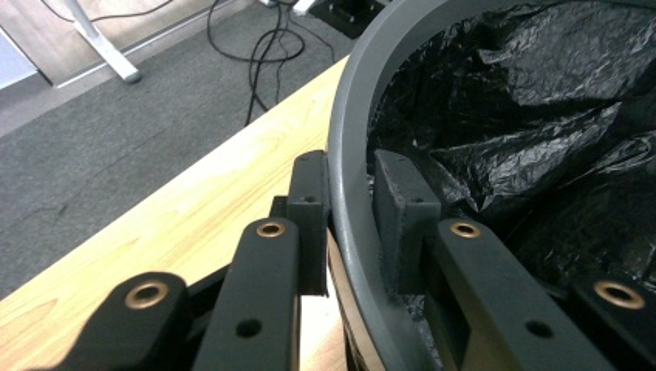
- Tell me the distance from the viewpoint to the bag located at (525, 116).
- Approximately 7.6 inches.
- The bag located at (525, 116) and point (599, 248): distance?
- About 3.1 inches.
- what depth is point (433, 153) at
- Depth: 8.3 inches.
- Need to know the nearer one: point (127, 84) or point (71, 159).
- That would be point (71, 159).
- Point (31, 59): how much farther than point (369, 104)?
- Point (31, 59) is farther by 52.6 inches.
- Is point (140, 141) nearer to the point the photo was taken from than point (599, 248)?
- nope
